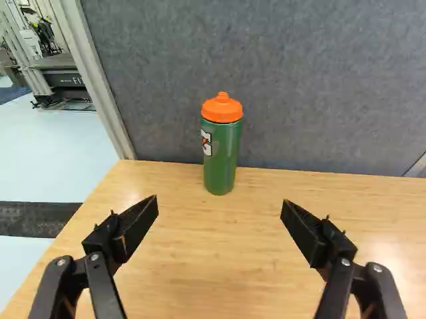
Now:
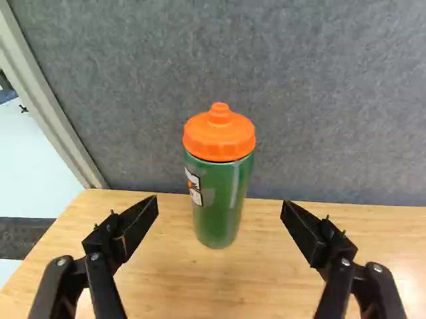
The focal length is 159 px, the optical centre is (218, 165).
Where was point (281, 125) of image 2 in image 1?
[264, 110]
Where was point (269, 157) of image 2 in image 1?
[256, 135]
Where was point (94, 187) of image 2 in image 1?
[127, 158]
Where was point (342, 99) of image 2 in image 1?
[302, 92]
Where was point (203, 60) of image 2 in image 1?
[211, 66]
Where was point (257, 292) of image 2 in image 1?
[245, 217]
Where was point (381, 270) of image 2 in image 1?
on the gripper
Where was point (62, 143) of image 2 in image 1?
[110, 122]
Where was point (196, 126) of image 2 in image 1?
[209, 104]
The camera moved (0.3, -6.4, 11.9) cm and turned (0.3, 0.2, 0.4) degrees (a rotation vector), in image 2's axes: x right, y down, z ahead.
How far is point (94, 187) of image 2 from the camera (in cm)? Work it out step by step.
Match in image 1: (127, 158)
Lens distortion: small
With the camera's turn undone = (127, 158) rotated by (-0.3, -0.2, -0.4) degrees = (126, 159)
Parallax in x = 126 − 94 = 32 px
Pixels from centre = 126 − 218 = -92 px
Depth = (focal length × move right − pixels from centre × move ahead) ÷ parallax = (159 × 0.3 − (-92) × 11.9) ÷ 32 = (47.7 − (-1094.8)) ÷ 32 = 1142.5 ÷ 32 = 35.7 cm
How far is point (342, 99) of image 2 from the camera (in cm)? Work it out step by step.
Match in image 1: (302, 92)
Lens distortion: small
With the camera's turn undone = (302, 92) rotated by (-0.3, -0.2, -0.4) degrees = (301, 93)
Parallax in x = 301 − 342 = -41 px
Pixels from centre = 301 − 218 = 83 px
Depth = (focal length × move right − pixels from centre × move ahead) ÷ parallax = (159 × 0.3 − 83 × 11.9) ÷ (-41) = (47.7 − 987.7) ÷ (-41) = -940 ÷ (-41) = 22.9 cm
